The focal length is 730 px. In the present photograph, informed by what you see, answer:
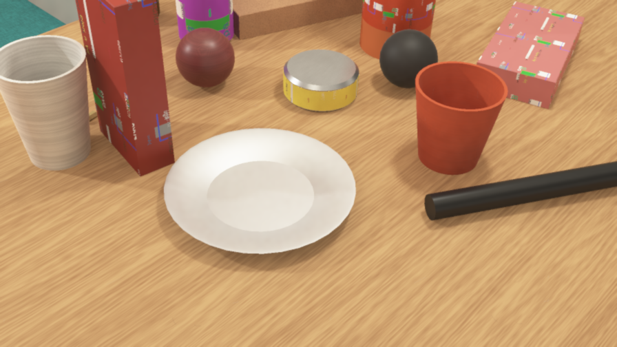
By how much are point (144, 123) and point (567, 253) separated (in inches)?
15.88

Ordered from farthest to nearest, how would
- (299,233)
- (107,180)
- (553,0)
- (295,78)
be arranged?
(553,0) → (295,78) → (107,180) → (299,233)

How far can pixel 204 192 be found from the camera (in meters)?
0.693

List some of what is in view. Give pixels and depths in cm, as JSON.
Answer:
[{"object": "can", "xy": [321, 80], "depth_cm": 79.5}, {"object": "ball", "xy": [406, 56], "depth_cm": 80.5}, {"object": "plate", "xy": [259, 191], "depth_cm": 69.9}]

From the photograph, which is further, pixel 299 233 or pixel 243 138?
pixel 243 138

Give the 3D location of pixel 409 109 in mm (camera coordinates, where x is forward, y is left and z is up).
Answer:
(819, -113, 72)

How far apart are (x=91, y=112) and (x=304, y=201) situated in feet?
0.869

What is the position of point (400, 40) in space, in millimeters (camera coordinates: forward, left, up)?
(812, -102, 148)

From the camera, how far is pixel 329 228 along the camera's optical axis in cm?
64.5

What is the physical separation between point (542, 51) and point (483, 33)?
12.0 cm

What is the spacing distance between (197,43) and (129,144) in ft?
0.508

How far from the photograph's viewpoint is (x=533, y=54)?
849 millimetres

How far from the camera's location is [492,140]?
77.9cm

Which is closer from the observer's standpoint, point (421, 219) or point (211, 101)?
point (421, 219)

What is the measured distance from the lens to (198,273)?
621mm

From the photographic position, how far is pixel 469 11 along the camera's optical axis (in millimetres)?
1006

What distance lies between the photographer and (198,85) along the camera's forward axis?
0.820 metres

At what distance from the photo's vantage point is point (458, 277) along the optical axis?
626 mm
